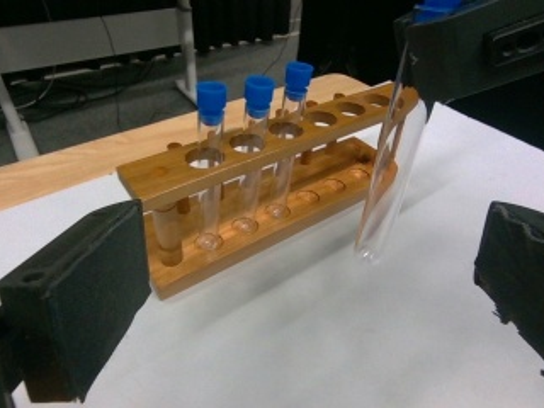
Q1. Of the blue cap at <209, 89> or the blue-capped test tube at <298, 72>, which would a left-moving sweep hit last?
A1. The blue cap

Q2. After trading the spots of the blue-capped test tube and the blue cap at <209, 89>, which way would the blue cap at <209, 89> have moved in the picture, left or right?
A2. Right

